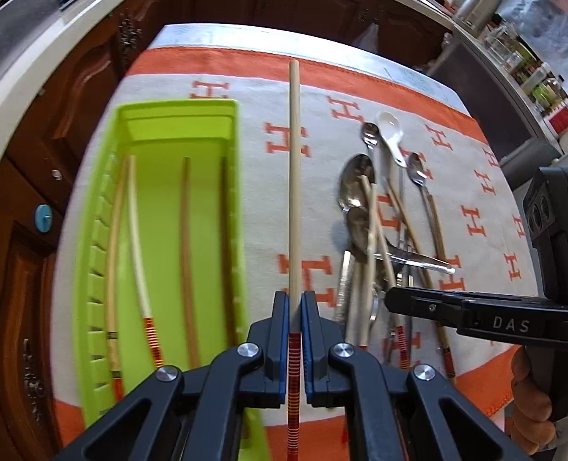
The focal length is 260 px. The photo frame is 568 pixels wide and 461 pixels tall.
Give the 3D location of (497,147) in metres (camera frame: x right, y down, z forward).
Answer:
(0.716, -0.284, 0.627)

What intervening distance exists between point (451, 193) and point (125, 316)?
15.63 inches

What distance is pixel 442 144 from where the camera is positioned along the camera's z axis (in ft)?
1.138

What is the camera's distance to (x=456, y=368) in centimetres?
20.9

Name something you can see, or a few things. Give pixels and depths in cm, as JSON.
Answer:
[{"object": "tray", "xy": [92, 278], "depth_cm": 14.7}]

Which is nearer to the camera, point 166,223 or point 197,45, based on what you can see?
point 166,223

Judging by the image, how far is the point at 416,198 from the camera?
281 mm

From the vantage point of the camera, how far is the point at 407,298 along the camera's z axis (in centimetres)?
16.1

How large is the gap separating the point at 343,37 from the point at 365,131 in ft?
2.698

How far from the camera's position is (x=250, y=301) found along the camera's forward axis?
0.643 ft

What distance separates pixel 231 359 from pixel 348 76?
415 mm

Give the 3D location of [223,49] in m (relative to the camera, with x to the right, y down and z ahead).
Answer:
(-0.091, -0.268, 0.310)

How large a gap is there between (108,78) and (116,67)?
45 mm

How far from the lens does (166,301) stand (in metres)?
0.180

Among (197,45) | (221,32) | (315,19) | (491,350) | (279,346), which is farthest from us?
(315,19)

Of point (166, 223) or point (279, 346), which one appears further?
point (166, 223)

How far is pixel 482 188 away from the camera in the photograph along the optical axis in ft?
1.094

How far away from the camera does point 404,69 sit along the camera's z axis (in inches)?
17.34
